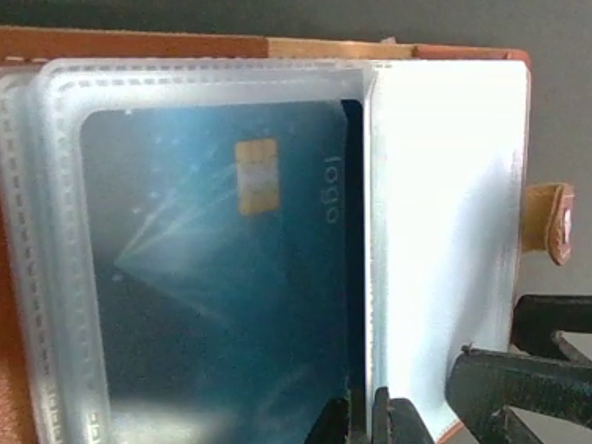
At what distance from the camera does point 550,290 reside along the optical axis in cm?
21.3

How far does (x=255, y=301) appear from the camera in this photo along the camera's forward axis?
95 millimetres

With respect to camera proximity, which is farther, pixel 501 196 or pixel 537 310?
pixel 537 310

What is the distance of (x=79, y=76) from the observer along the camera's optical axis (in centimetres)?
7.1

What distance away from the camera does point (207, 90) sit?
0.271ft

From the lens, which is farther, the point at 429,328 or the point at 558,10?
the point at 558,10

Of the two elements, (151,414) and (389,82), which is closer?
(151,414)

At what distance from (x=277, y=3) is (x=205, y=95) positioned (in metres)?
0.035

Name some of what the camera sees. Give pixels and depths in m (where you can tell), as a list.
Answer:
- blue card (214,306): 0.090 m
- clear pocket leaf (441,211)

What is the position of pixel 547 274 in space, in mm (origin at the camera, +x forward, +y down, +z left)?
(209, 19, -88)

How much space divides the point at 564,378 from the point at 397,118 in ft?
0.223

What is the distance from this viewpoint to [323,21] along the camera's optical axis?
117mm

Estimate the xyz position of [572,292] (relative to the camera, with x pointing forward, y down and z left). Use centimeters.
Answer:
(22.9, 2.7, -10.7)

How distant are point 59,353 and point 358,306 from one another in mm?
54

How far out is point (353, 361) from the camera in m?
0.117

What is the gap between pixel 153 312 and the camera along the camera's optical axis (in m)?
0.082

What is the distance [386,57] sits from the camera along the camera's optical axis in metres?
0.118
